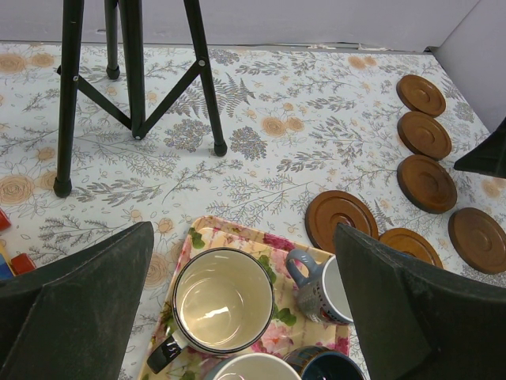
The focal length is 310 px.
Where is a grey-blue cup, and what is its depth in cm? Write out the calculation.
Location: (322, 300)
Edges: (308, 253), (327, 322)
Size in pixels = sqrt((327 - 308)^2 + (322 - 253)^2) = 72 px
Physical size: about 7.1 cm
Depth = focal length * physical size / size in pixels = 310 * 7.1 / 72 = 30.6 cm
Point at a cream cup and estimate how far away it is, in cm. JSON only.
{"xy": [224, 293], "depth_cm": 34.8}
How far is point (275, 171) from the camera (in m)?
0.459
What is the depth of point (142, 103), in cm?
36.6
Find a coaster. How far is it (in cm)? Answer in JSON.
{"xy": [477, 237], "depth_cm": 49.4}
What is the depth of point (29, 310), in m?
0.065
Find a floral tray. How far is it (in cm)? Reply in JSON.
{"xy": [290, 332], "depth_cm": 35.2}
